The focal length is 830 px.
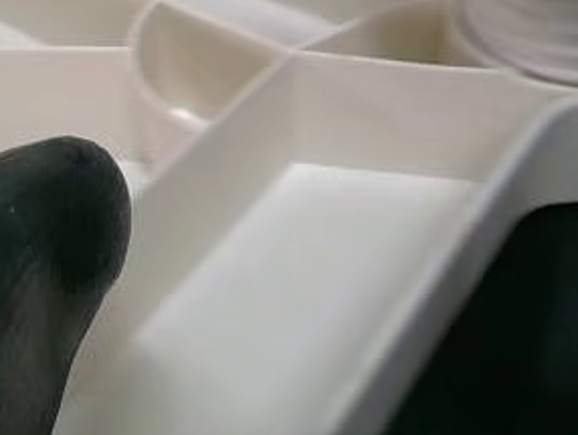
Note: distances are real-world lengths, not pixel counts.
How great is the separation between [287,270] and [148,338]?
0.026m

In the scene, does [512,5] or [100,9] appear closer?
[512,5]

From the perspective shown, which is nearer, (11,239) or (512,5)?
(11,239)

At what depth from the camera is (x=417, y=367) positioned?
142 millimetres

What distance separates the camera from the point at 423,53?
166 millimetres

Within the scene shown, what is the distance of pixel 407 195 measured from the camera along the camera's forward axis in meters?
0.157

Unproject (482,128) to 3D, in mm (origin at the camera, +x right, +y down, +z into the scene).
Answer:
(36, -17, 154)

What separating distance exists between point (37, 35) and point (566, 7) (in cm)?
12.3

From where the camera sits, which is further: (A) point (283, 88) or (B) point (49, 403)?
(A) point (283, 88)

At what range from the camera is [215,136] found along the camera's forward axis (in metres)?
0.148

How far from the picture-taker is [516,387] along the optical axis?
0.142 m

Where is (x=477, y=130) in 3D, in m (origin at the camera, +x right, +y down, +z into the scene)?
(0.036, -0.017, 0.155)

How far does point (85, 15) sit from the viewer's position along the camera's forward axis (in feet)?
0.615

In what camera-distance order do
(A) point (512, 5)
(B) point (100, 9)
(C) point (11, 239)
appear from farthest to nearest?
1. (B) point (100, 9)
2. (A) point (512, 5)
3. (C) point (11, 239)

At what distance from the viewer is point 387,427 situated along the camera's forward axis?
5.37 inches

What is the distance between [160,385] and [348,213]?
0.153 feet

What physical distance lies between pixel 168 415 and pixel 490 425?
5.2 centimetres

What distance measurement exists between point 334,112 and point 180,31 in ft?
0.121

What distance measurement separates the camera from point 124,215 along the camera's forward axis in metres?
0.100

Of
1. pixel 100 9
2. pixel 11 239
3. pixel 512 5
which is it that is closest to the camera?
pixel 11 239

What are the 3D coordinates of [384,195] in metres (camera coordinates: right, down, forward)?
(0.018, -0.005, 0.157)

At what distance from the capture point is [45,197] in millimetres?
80
